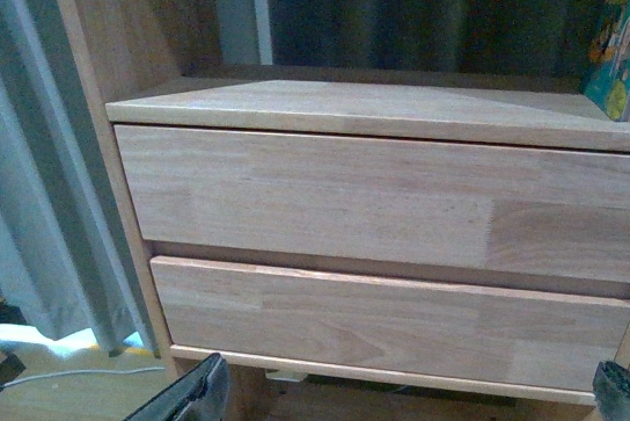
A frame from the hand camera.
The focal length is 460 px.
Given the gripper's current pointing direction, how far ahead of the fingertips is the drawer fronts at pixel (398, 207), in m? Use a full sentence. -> The along-axis distance from the fingertips to the drawer fronts at pixel (398, 207) works out to 0.351 m.
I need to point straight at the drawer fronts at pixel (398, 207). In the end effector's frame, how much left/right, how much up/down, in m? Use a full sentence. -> Aligning the claw with the drawer fronts at pixel (398, 207) in the gripper's own frame takes 0.021 m right and 0.098 m down.
